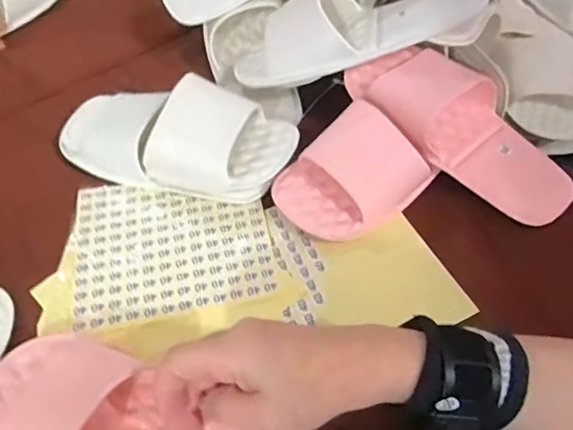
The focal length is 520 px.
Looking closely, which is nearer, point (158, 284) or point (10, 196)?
point (158, 284)

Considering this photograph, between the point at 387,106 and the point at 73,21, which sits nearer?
the point at 387,106

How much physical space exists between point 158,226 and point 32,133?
0.691 feet

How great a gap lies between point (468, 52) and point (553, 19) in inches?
8.73

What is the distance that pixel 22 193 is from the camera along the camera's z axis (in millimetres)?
524

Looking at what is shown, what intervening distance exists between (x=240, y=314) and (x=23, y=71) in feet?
1.432

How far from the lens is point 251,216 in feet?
1.560

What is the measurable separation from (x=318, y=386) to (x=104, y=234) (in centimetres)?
27.5

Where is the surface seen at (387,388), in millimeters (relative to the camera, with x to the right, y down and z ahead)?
(54, 94, 282)

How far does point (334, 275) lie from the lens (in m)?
0.432

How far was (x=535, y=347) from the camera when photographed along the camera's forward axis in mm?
338

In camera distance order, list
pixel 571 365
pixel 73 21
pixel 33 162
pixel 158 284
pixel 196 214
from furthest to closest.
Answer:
pixel 73 21
pixel 33 162
pixel 196 214
pixel 158 284
pixel 571 365

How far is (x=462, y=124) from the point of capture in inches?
20.09

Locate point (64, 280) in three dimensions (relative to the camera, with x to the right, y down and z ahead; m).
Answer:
(-0.187, 0.055, 0.441)

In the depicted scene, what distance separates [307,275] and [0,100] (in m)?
0.427

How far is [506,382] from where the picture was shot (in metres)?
0.301

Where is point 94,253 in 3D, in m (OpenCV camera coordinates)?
(-0.168, 0.033, 0.459)

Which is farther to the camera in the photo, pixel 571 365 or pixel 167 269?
pixel 167 269

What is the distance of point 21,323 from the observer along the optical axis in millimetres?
416

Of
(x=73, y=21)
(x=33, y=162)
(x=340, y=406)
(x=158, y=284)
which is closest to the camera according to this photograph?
(x=340, y=406)

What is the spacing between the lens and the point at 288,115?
0.552m

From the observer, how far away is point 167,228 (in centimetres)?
47.2

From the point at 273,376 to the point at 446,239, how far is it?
0.237m
